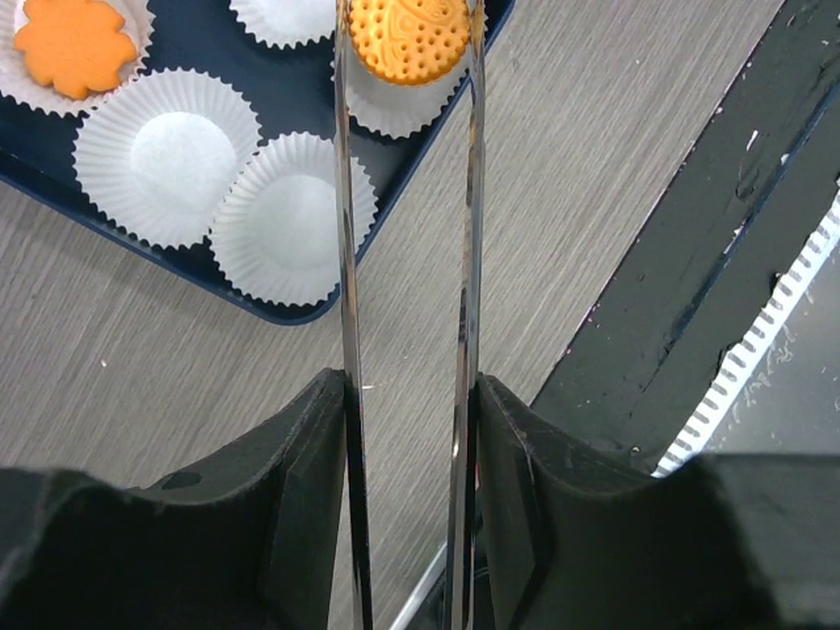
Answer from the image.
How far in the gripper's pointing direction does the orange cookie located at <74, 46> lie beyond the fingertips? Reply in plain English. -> Along the gripper's pointing direction, the orange cookie located at <74, 46> lies ahead of the fingertips by 14.3 cm.
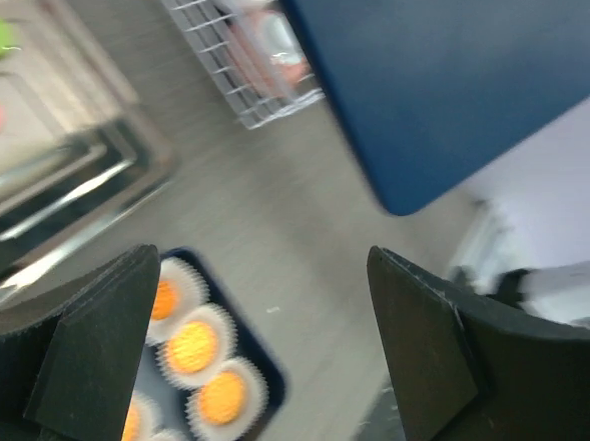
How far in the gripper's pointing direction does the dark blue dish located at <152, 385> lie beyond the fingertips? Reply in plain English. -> Along the gripper's pointing direction, the dark blue dish located at <152, 385> lies ahead of the fingertips by 1.9 cm.
